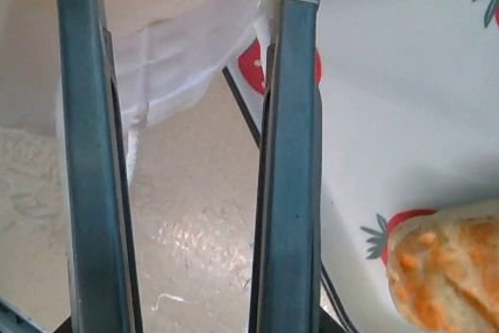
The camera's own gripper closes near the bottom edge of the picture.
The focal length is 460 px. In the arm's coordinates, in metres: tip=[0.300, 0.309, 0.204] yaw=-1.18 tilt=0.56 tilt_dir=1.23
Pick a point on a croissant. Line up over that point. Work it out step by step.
Croissant: at (475, 269)
Spot straight below the gripper: (199, 320)
Gap right in the image ≈ 0.065 m
Gap up in the image ≈ -0.028 m (measured parallel to the ground, though from here the point appears above the landing spot)
Image right, in the arm's axes = (cos(yaw), sin(yaw)) = (cos(-1.18), sin(-1.18)) = (0.381, -0.925)
Image up, in the arm's axes = (-sin(yaw), cos(yaw)) = (0.925, 0.381)
Move = gap right × image right + gap up × image up = 0.065 × (0.381, -0.925) + (-0.028) × (0.925, 0.381) = (-0.001, -0.071) m
Goal = tip + move = (0.300, 0.309) + (-0.001, -0.071) = (0.299, 0.238) m
Length of the move = √((-0.001)² + (-0.071)²) = 0.071 m
Lined up before the move (within 0.02 m)? 0.071 ≥ 0.02, so no
